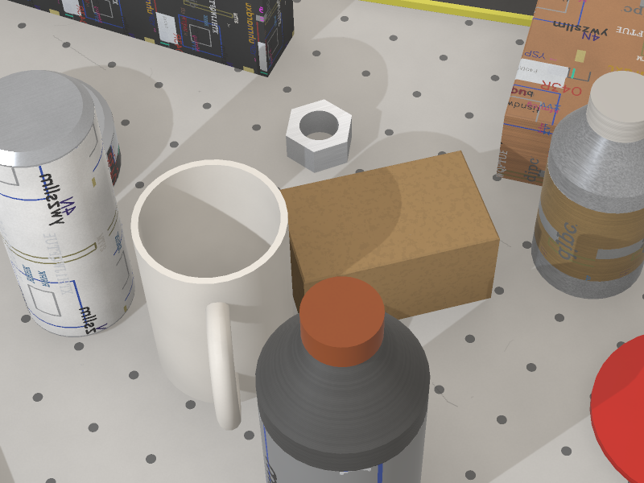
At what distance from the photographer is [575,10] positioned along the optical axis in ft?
2.236

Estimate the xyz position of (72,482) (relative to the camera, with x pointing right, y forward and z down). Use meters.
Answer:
(-0.111, 0.578, 0.107)

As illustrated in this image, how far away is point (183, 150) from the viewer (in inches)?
27.26

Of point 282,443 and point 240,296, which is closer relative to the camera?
point 282,443

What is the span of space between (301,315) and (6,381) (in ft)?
0.690

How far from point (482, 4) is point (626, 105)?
0.682 ft

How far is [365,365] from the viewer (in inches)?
18.30

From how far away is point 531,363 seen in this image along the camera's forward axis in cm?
61.0

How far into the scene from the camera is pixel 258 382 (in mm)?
490

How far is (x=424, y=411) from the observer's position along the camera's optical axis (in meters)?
0.491

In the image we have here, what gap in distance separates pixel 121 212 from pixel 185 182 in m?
0.112

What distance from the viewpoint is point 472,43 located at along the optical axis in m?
0.736

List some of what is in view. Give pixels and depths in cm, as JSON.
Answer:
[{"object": "mug", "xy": [212, 241], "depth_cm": 60.3}, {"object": "can", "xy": [60, 206], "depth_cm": 54.2}]

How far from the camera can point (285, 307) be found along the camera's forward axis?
572 mm

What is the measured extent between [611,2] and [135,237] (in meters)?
0.299

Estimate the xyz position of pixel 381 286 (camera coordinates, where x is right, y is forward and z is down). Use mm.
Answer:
(28, 599, 21)

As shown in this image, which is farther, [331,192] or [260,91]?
[260,91]
